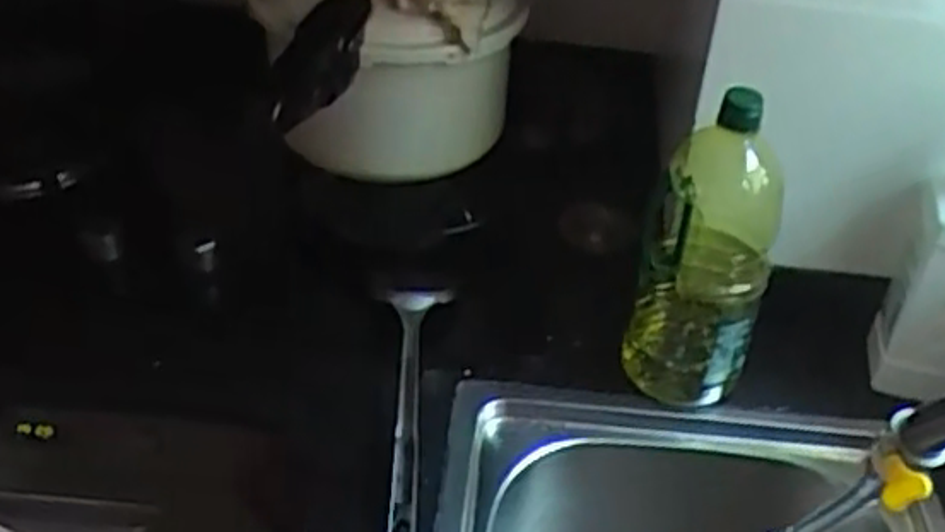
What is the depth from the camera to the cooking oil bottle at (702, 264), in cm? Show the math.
Edges: (741, 86), (675, 406)
Physical size across the line of sight ≈ 28.4 cm
Size in the image = √((741 - 675)² + (406 - 86)²) = 327 px
Focal length ≈ 1020 px
Distance = focal length · physical size / size in the image = 1020 · 28.4 / 327 = 88.6 cm
